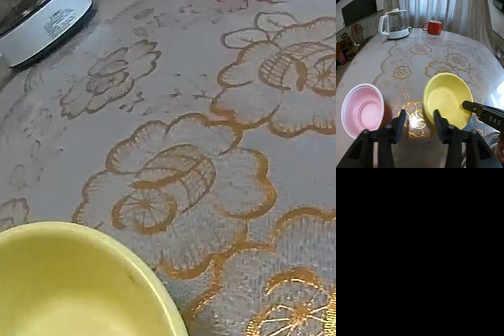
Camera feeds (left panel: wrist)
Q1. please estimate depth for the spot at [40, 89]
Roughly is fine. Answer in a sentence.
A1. From the viewpoint of this photo, the spot at [40, 89] is 38 cm away.

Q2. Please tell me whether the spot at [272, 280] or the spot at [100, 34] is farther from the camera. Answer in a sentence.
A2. Of the spot at [272, 280] and the spot at [100, 34], the more distant from the viewpoint is the spot at [100, 34].

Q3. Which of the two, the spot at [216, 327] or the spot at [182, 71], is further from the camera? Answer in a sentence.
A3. As for the spot at [216, 327] and the spot at [182, 71], the farther away is the spot at [182, 71].

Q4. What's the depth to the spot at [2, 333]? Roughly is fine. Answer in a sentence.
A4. The spot at [2, 333] appears at a camera distance of 15 cm.

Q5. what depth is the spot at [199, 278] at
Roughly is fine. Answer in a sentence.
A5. In camera coordinates, the spot at [199, 278] has a depth of 16 cm.

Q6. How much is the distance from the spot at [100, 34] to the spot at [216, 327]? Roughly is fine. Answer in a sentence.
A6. The distance of the spot at [100, 34] from the spot at [216, 327] is about 34 cm.

